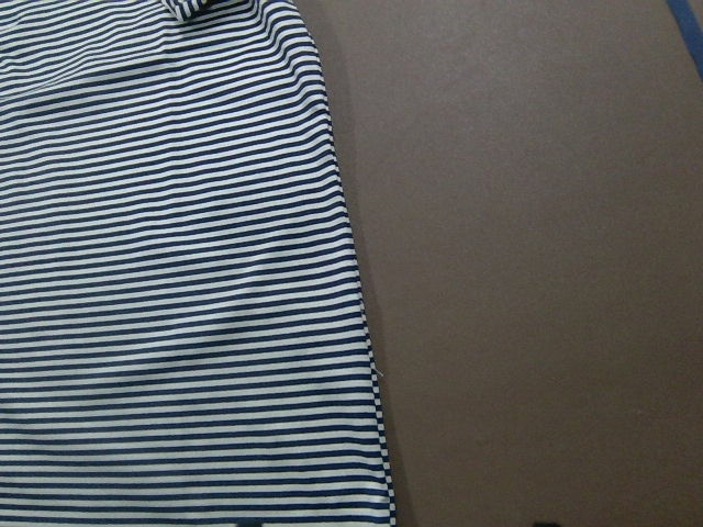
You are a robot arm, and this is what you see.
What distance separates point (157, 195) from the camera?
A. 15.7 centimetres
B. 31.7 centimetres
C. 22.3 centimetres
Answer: B. 31.7 centimetres
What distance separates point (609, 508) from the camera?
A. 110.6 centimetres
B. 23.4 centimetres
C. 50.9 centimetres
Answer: B. 23.4 centimetres
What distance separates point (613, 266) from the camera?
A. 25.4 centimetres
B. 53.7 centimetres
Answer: A. 25.4 centimetres
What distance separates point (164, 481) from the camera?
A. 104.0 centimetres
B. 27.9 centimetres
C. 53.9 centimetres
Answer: B. 27.9 centimetres
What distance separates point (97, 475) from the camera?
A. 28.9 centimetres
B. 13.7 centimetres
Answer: A. 28.9 centimetres
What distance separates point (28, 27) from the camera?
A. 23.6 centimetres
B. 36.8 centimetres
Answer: B. 36.8 centimetres
